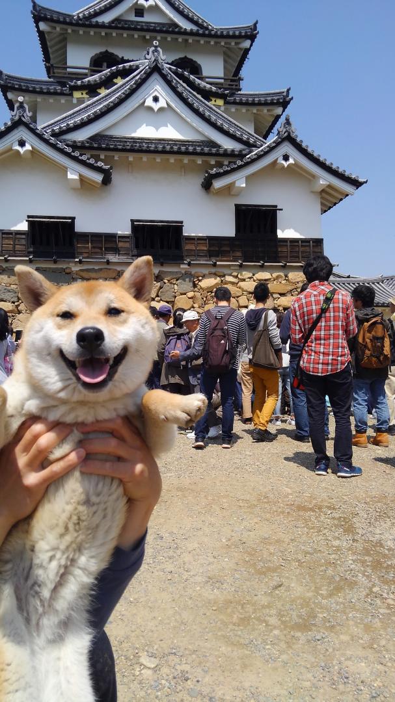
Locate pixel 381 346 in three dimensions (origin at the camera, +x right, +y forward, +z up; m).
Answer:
(2.61, 6.87, 0.07)

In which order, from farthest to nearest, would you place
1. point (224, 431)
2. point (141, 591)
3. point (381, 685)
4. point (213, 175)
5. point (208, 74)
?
1. point (208, 74)
2. point (213, 175)
3. point (224, 431)
4. point (141, 591)
5. point (381, 685)

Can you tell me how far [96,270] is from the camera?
590 inches

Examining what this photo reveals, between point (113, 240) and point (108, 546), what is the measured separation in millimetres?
14248

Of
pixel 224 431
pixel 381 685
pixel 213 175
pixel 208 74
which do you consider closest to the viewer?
pixel 381 685

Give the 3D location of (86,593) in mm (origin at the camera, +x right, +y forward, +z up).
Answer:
(-404, 1762, -885)

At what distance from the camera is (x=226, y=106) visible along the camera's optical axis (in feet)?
66.2

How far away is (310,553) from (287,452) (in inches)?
127

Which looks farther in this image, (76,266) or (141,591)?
(76,266)

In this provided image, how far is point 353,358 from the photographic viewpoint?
23.6 ft

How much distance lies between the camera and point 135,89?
16.2 metres

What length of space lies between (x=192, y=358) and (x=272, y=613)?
15.0ft

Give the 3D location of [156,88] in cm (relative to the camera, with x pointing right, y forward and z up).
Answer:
(-139, 1636, 890)

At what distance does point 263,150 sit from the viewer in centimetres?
1488

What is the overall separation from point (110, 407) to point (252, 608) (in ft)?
7.17

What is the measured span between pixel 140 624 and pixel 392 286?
31.1 metres

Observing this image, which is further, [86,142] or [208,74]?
[208,74]

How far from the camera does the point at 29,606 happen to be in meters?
1.69

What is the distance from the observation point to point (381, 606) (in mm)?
3316

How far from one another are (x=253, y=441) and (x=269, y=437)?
27 centimetres

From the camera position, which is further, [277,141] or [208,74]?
[208,74]

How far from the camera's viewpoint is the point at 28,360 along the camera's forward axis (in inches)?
76.1

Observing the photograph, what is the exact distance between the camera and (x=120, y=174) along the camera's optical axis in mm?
15336
